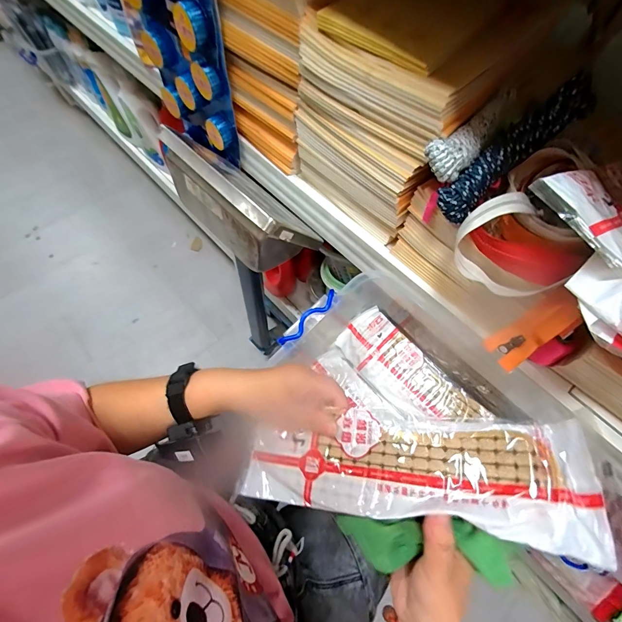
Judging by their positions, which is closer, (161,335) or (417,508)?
(417,508)

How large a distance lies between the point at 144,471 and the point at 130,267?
1099 millimetres

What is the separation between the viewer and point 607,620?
0.551 meters

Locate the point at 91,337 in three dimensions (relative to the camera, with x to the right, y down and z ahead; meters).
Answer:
(-0.718, 0.087, 1.081)

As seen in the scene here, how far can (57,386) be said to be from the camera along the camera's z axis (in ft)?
1.173

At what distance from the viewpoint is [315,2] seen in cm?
34.1

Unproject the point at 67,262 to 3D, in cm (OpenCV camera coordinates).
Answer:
(-86.7, -17.4, 117.7)

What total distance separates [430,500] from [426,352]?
285 mm

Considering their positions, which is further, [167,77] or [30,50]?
[30,50]

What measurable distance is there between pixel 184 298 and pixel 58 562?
1.050 metres

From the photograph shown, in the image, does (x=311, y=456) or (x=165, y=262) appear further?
(x=165, y=262)

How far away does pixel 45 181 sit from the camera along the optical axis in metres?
1.473

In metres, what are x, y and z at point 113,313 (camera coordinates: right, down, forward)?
(-0.664, 0.009, 1.113)

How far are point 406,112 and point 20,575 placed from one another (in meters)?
0.438

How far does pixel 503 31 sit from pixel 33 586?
1.950 ft

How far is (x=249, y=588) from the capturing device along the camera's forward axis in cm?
27.9

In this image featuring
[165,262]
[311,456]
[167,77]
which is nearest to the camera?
[311,456]

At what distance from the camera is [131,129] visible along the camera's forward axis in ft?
3.847

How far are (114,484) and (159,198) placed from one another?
4.133 ft

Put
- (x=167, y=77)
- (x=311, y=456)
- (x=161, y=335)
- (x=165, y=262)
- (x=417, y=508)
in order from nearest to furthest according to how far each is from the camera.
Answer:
1. (x=417, y=508)
2. (x=311, y=456)
3. (x=167, y=77)
4. (x=161, y=335)
5. (x=165, y=262)

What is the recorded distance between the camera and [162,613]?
0.199m

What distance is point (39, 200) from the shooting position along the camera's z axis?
1.421m

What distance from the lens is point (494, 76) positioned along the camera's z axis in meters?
0.335
